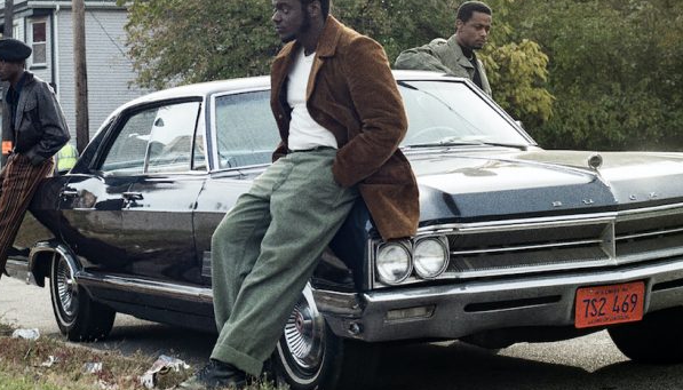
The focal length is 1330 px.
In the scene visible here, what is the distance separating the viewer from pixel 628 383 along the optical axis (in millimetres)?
6234

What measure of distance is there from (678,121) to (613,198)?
33.7m

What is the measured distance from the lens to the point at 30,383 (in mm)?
5710

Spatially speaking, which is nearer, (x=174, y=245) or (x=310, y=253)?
(x=310, y=253)

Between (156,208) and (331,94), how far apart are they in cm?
172

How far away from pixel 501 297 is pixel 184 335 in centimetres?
335

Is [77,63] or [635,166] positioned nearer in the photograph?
[635,166]

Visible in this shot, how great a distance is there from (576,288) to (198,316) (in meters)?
2.02

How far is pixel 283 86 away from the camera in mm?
5900

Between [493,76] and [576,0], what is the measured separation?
28.8 ft

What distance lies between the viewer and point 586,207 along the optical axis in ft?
18.6

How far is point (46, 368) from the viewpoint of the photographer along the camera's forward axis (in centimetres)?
631

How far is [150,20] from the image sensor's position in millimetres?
32238

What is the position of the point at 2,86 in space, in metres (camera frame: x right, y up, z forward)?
(-13.17, 4.23, 50.87)

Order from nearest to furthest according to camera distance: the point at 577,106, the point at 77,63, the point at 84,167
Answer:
the point at 84,167 < the point at 77,63 < the point at 577,106

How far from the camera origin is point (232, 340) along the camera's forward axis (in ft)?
18.0

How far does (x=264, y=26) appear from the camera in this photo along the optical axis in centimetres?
2968

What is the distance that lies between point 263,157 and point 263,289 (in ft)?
4.62

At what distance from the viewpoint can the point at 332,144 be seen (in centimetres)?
566

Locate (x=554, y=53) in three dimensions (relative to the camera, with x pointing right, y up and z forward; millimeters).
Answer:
(6307, 4222, 39936)

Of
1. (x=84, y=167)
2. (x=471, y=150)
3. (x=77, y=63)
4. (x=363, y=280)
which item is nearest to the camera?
(x=363, y=280)

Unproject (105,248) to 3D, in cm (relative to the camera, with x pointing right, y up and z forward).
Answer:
(-135, -31, 757)

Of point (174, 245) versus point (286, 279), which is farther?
point (174, 245)
